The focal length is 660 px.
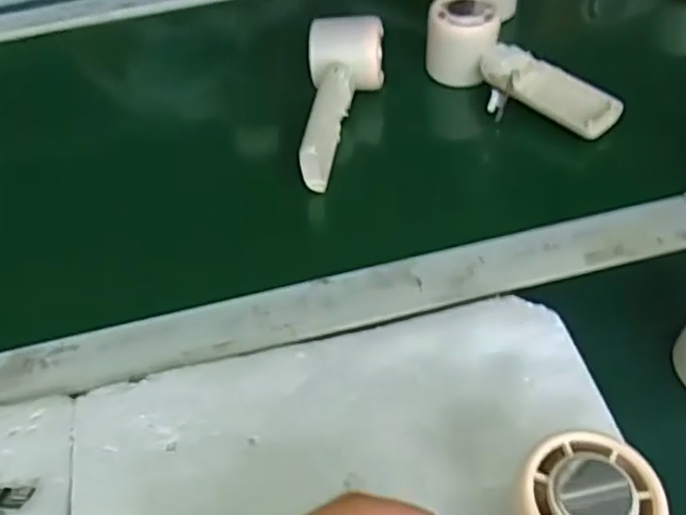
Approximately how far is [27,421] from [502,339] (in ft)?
0.854

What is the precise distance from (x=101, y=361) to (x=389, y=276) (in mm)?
179

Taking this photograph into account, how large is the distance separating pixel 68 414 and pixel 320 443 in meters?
0.138

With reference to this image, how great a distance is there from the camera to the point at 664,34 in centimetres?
65.5

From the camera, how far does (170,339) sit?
0.395 m

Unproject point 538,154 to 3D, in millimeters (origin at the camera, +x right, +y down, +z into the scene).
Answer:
(147, -78, 505)

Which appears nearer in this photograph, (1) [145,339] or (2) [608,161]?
(1) [145,339]

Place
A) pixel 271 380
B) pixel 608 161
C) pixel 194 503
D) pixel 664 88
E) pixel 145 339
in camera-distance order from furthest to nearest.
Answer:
pixel 664 88 > pixel 608 161 > pixel 145 339 > pixel 271 380 > pixel 194 503

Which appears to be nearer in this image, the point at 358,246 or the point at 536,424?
the point at 536,424

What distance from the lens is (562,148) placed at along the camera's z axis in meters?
0.496

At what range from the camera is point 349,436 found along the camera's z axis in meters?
0.337

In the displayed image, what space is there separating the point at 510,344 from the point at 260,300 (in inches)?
5.97

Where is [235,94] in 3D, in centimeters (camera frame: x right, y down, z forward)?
(-12.2, -18.4, 75.1)

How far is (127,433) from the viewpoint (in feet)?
1.128

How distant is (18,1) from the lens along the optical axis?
0.692 metres

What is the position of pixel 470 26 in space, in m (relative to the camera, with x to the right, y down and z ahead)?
(0.098, -0.178, 0.514)

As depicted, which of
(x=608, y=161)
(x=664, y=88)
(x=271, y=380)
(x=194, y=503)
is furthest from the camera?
(x=664, y=88)

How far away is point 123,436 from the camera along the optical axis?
0.343 metres

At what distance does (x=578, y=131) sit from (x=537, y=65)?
0.073 m

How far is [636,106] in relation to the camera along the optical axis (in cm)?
69.5

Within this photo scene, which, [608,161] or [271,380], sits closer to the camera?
[271,380]

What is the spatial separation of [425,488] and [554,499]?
0.074m

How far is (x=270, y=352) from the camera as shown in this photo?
1.225 ft
